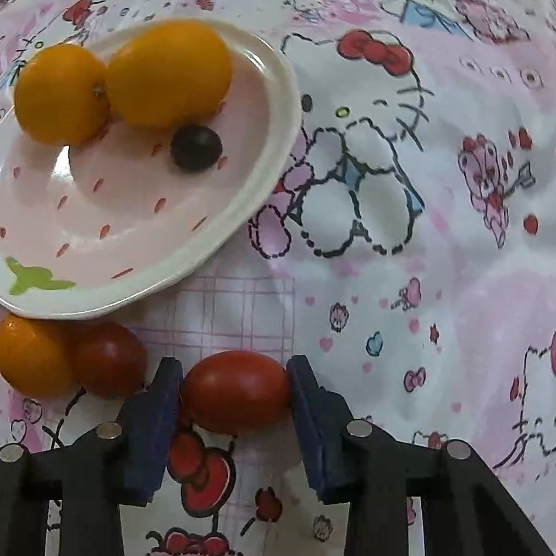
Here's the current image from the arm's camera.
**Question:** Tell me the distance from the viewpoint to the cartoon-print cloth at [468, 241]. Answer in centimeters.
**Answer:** I'd estimate 11.6 centimeters.

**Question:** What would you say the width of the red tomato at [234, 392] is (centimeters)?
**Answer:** About 3.7 centimeters, judging by the image.

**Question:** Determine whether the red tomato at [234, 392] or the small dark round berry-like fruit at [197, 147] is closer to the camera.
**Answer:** Should be the red tomato.

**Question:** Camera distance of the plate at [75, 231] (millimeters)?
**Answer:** Close to 163 millimeters.

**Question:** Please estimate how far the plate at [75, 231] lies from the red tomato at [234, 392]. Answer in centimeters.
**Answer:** About 11.8 centimeters, straight-line.

